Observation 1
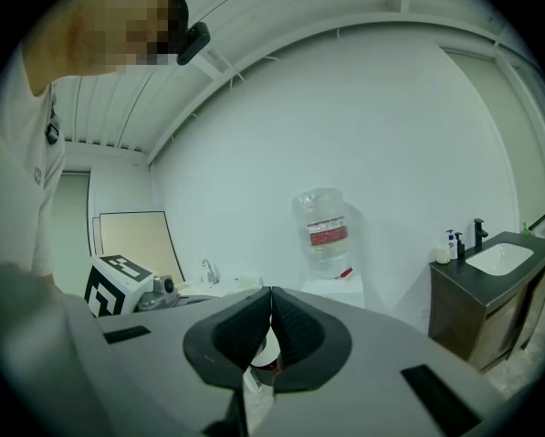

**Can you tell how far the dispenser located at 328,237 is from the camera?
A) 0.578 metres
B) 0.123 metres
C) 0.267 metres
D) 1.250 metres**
A)

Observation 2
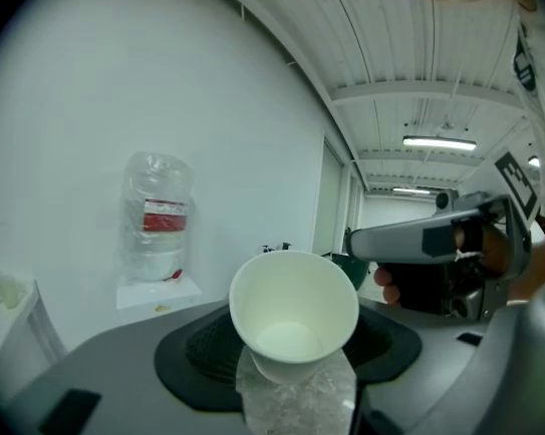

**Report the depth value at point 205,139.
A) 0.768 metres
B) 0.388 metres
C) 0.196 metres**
A)

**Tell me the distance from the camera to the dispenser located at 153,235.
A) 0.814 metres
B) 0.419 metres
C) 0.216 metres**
B)

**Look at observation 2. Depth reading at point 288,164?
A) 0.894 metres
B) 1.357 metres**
B)

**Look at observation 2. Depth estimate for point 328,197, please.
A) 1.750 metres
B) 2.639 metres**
B)

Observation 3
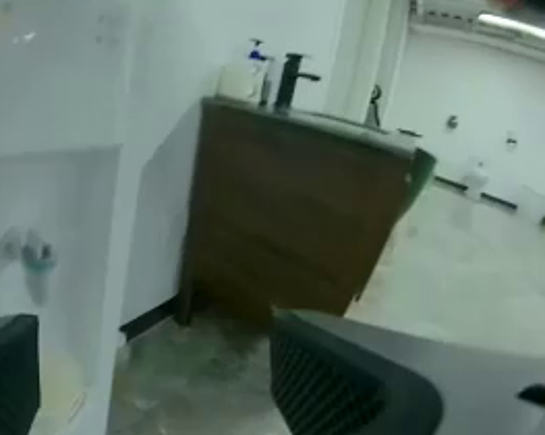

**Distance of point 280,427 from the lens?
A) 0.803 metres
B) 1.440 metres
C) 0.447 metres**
A)

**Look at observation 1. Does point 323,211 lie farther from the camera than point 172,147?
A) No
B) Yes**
A)

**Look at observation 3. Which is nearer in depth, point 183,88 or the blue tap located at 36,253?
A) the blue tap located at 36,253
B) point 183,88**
A)

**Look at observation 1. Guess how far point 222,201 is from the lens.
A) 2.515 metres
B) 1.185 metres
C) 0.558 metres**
B)

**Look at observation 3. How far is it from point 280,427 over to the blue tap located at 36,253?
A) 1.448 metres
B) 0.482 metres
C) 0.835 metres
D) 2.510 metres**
C)

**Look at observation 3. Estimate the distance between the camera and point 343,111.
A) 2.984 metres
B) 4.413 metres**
A)

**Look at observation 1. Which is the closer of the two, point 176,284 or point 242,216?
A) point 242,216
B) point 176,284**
A)

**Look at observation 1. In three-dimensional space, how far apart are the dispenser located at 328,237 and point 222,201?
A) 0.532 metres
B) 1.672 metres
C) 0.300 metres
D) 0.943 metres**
D)

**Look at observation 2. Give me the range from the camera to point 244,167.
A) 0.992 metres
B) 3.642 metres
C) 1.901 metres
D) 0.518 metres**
A)

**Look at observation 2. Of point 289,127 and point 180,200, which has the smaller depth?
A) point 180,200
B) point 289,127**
A)

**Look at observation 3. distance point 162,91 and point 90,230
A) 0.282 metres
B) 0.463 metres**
B)

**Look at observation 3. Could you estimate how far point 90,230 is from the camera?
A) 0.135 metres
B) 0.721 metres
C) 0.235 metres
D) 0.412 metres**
C)

